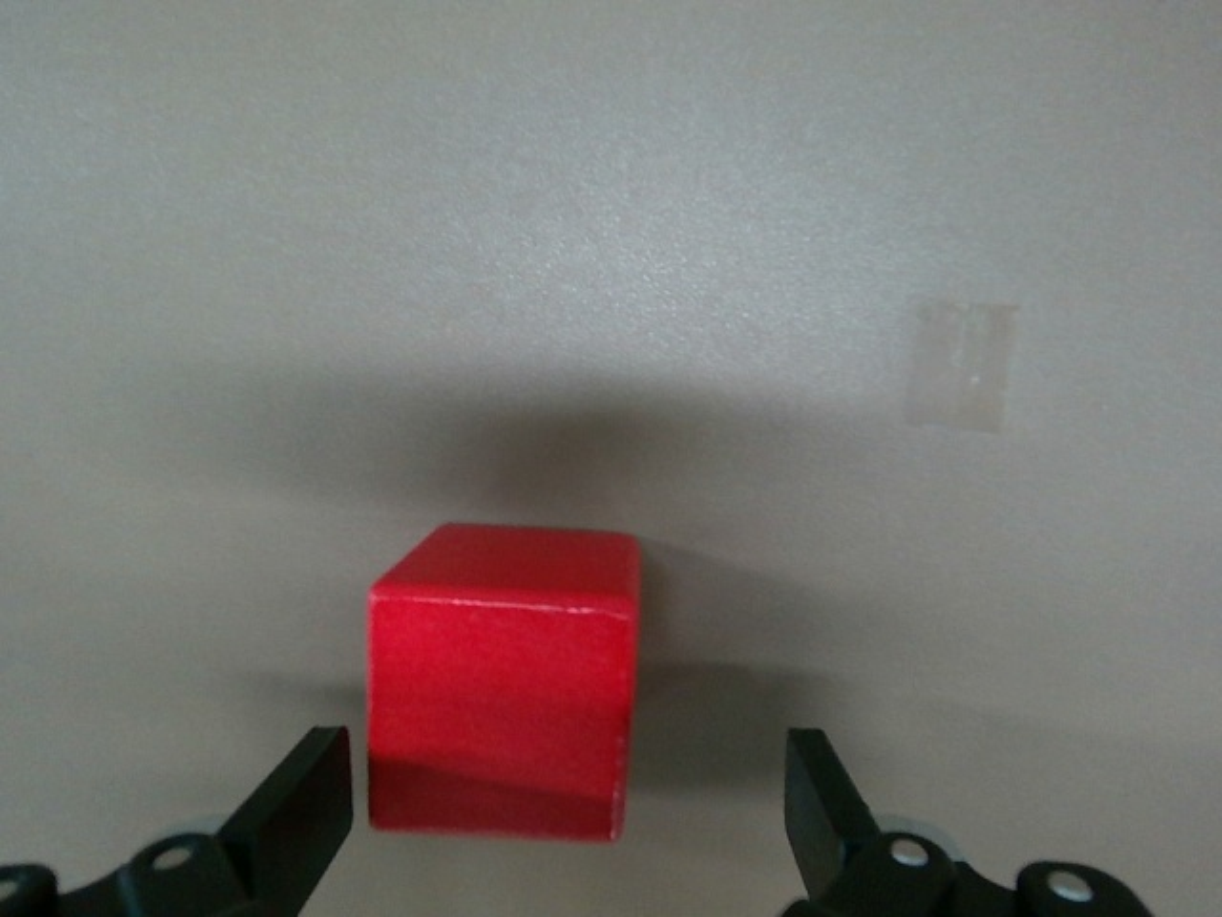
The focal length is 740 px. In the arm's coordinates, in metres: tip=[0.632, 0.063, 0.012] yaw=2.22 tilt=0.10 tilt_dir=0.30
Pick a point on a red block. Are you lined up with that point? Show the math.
Red block: at (503, 707)
Going straight down, the gripper lands at: (570, 746)
Error right in the picture ≈ -0.010 m
Error up in the picture ≈ 0.021 m
Picture right, in the arm's axes = (cos(yaw), sin(yaw)) = (cos(2.22), sin(2.22)) = (-0.605, 0.797)
Picture up, in the arm's axes = (-sin(yaw), cos(yaw)) = (-0.797, -0.605)
Move = error right × picture right + error up × picture up = -0.010 × (-0.605, 0.797) + 0.021 × (-0.797, -0.605) = (-0.011, -0.021) m
Target = tip + move = (0.632, 0.063) + (-0.011, -0.021) = (0.621, 0.042) m
Distance to move = √((-0.011)² + (-0.021)²) = 0.024 m
Lined up (within 0.02 m)? 0.024 ≥ 0.02, so no
